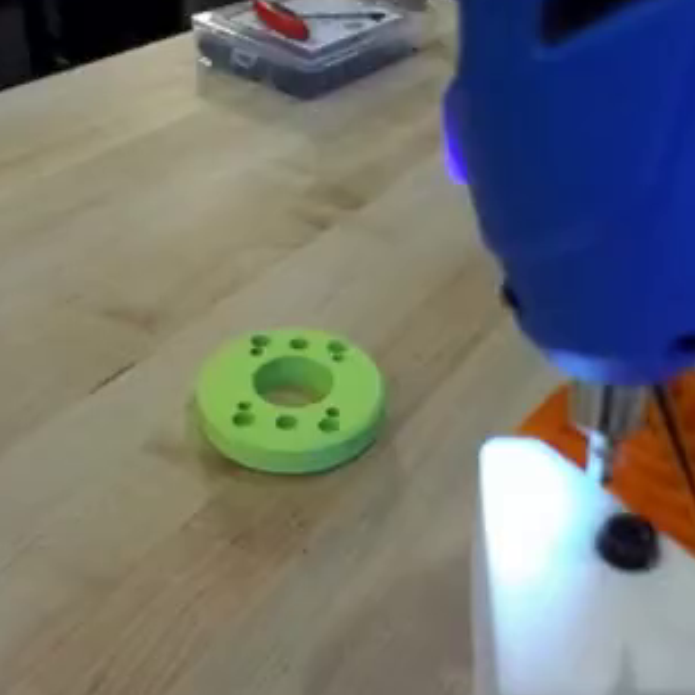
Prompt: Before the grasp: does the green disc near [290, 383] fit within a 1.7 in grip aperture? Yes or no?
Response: no

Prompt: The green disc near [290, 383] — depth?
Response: Somewhere near 41.7 cm.

